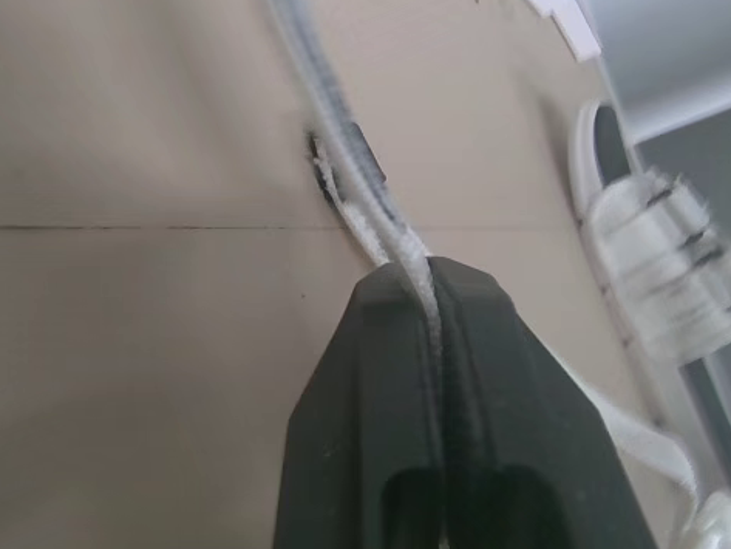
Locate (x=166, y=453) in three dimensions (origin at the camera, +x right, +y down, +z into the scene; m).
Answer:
(-0.024, 0.022, 0.074)

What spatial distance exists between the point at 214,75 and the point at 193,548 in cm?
7.4

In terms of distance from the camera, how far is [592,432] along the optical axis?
6.3 cm

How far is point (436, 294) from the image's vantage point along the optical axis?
0.254 ft

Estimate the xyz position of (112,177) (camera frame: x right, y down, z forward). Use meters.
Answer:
(-0.034, -0.013, 0.081)

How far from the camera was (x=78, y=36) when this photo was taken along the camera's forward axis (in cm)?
8.3

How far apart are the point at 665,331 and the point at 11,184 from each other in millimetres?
320

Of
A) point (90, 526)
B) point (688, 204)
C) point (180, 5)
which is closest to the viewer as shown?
point (90, 526)

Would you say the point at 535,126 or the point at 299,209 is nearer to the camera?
the point at 299,209

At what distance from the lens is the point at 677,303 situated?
0.310 m

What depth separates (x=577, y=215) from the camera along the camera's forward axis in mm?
323

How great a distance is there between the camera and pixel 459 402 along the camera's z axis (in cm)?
6.5

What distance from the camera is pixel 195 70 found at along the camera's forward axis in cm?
10.0

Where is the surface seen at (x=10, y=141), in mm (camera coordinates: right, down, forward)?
(-42, -16, 71)

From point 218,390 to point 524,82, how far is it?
0.295 metres

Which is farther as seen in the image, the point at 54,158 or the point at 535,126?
the point at 535,126

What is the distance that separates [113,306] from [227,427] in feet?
0.072

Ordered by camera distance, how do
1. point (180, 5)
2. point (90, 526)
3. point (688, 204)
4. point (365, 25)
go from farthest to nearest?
point (688, 204)
point (365, 25)
point (180, 5)
point (90, 526)

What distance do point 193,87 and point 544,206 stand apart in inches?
8.35

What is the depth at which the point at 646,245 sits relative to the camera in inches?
12.03

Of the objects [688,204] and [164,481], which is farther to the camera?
[688,204]

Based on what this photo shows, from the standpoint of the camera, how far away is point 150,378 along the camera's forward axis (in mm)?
76
